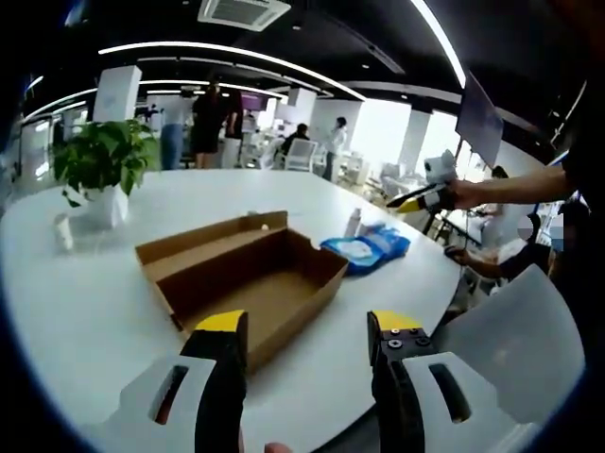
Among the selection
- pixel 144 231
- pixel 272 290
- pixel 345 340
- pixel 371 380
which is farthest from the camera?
pixel 144 231

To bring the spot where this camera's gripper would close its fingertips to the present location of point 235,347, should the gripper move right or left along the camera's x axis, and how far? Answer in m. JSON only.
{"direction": "left", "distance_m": 0.030}

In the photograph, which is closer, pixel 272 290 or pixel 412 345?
pixel 412 345

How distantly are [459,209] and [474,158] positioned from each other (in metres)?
1.886

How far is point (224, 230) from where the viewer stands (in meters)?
0.456

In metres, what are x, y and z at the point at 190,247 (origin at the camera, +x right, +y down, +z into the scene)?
(-0.260, 0.049, 0.380)

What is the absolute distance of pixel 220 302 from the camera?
30.1 cm

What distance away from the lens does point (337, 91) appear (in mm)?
5499

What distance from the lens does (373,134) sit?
16.798 feet

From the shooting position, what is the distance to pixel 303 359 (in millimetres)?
251

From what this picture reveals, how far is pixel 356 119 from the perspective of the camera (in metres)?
5.412

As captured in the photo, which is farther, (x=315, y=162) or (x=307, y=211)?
(x=315, y=162)

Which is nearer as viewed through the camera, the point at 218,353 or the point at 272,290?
the point at 218,353

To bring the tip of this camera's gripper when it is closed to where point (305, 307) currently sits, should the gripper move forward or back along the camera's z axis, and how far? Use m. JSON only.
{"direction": "forward", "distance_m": 0.127}

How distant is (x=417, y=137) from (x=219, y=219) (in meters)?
5.343

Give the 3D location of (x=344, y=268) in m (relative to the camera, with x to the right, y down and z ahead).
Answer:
(0.062, 0.076, 0.342)

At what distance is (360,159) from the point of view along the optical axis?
471.7 cm

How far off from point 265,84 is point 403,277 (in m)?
7.602

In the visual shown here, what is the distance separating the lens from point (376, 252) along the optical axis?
52.9 cm

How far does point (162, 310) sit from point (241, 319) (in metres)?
0.271

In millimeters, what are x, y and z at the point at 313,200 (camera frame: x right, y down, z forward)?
(18, -110, 892)

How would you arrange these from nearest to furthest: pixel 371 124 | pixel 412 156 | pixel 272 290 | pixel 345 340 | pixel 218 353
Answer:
1. pixel 218 353
2. pixel 345 340
3. pixel 272 290
4. pixel 412 156
5. pixel 371 124

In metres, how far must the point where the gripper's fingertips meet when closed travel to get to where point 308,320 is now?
0.219

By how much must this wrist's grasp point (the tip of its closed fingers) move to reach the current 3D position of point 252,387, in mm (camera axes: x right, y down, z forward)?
(-72, 163, 66)

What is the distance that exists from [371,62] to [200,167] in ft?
13.630

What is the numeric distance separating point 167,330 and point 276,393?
7.33 inches

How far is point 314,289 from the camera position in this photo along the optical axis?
1.274 ft
